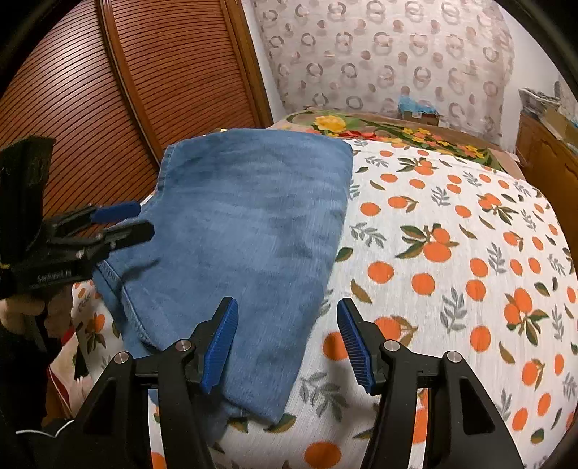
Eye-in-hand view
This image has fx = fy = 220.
[request] Give the depth of the orange-print sheet at pixel (452, 252) relative to the camera.
[reply] 145 millimetres
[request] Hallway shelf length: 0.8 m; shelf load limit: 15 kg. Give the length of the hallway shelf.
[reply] 0.8 m
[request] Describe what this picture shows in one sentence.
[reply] Black grippers reach in from the left and the bottom toward a crumpled piece of blue fabric lying on a white surface with an orange and leafy print.
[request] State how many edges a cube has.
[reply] A cube has 12 edges.
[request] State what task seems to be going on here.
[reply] The robot seems to be handling or folding a piece of blue cloth.
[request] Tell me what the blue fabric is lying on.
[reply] The orange-and-leaf print sheet
